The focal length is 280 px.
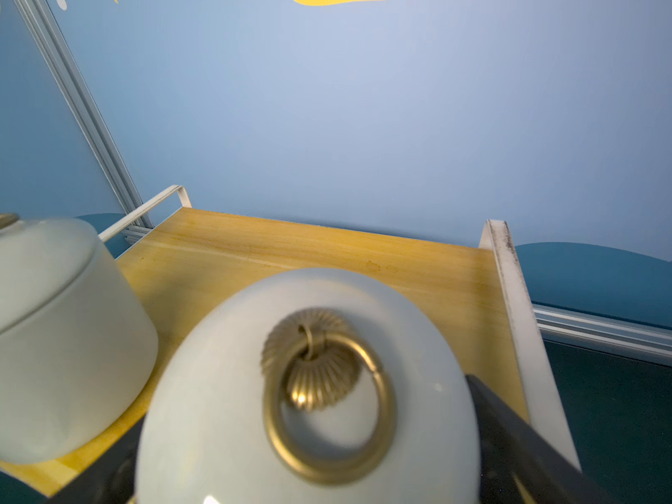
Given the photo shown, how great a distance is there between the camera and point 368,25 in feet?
1.15

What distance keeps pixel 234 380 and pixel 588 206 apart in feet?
1.66

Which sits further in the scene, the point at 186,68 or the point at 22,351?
the point at 186,68

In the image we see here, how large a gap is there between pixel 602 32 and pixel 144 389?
1.630ft

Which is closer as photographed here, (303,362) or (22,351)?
(303,362)

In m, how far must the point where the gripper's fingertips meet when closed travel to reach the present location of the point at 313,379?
0.04

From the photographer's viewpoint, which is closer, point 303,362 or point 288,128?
point 303,362

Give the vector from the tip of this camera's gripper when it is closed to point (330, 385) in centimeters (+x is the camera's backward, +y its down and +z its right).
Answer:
(3.4, -2.0, 0.4)

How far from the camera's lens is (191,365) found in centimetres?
6.8

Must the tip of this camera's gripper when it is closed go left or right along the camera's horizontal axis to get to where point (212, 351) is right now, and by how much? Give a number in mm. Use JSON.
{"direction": "left", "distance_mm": 25}

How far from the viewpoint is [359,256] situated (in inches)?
8.56

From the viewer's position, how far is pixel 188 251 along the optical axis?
22.7 cm

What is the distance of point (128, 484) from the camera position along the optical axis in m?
0.06

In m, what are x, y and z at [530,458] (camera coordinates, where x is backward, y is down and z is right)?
(-0.066, 0.042, 0.042)

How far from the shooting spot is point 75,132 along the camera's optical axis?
53.9 centimetres

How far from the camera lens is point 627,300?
1.529ft

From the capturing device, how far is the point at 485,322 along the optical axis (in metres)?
0.17

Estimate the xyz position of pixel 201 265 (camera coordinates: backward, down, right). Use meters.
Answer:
(-0.215, 0.009, -0.105)

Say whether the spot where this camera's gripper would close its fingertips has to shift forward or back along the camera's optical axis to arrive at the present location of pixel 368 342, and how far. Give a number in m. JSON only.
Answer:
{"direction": "back", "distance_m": 0.025}

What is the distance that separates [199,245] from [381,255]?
0.15 meters

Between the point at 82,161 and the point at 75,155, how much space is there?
0.050ft

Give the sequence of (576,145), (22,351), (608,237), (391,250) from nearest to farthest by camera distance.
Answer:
1. (22,351)
2. (391,250)
3. (576,145)
4. (608,237)

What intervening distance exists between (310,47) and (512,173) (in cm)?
32.6

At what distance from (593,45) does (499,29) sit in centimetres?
9.5

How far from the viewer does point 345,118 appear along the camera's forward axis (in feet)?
1.41

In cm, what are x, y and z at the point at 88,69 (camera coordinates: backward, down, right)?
(-50.7, -33.1, -48.3)

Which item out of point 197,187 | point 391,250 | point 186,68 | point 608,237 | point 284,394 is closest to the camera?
point 284,394
